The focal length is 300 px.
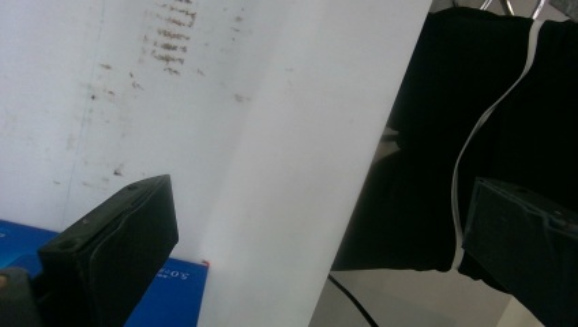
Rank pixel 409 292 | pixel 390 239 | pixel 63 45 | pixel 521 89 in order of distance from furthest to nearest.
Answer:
pixel 409 292
pixel 390 239
pixel 521 89
pixel 63 45

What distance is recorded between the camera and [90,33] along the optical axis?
0.271 metres

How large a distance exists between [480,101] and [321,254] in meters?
0.317

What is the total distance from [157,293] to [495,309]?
1403 mm

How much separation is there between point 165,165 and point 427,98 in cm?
37.3

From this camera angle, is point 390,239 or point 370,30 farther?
point 390,239

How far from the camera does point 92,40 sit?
272mm

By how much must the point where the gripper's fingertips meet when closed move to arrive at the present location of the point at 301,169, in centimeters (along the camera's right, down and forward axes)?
(0.4, -0.1, 21.5)

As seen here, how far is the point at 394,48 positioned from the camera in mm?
316

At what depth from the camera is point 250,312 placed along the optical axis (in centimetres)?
35.6

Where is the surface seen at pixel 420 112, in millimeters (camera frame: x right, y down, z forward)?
(199, -78, 448)

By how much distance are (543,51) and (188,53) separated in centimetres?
45.7

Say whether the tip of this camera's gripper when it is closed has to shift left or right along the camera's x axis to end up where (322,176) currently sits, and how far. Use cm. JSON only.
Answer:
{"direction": "right", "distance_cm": 2.8}

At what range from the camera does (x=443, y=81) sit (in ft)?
1.404

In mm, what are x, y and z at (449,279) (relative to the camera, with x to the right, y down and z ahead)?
(611, 444, 1123)

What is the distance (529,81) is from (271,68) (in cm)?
35.9

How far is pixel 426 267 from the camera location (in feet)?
1.673

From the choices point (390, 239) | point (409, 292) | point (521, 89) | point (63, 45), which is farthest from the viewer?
point (409, 292)

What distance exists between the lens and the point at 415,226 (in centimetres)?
47.8

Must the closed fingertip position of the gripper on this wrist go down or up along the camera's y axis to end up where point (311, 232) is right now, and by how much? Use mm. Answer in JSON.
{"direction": "down", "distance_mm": 72}

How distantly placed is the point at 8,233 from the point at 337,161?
0.330 meters

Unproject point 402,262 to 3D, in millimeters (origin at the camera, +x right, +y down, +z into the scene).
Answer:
(196, 170, 508)

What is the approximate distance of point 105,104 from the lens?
0.936ft

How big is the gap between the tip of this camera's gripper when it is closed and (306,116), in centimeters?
21.2

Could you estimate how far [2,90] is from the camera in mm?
270

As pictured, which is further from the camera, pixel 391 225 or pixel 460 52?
pixel 391 225

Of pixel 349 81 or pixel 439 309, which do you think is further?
pixel 439 309
